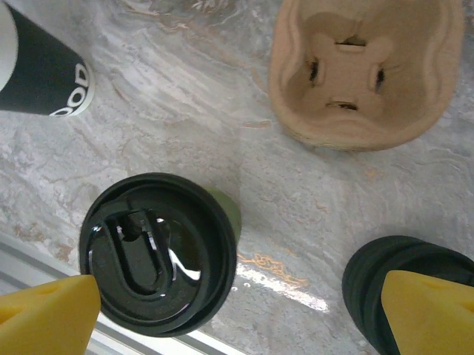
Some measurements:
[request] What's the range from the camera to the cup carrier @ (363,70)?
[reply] The cup carrier @ (363,70) sits about 20.7 cm away.
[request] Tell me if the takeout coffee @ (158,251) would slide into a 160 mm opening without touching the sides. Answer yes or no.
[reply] Yes.
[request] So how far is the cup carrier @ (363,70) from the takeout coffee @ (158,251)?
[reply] 18.4 cm or so.
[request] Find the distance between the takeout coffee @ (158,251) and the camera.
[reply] It's roughly 13.9 cm from the lens.
